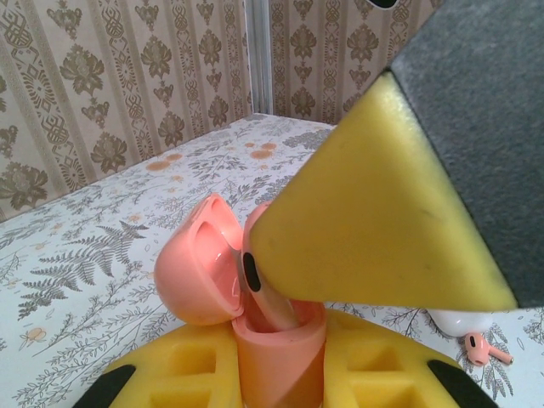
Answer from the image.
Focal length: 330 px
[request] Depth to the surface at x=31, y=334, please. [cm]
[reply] 28.1 centimetres.
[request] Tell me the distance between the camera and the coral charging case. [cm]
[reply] 6.5 centimetres.
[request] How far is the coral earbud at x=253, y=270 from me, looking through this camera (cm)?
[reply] 6.6 centimetres.
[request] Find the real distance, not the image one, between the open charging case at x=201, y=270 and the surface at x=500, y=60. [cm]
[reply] 5.6 centimetres.
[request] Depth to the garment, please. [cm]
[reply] Garment not visible.
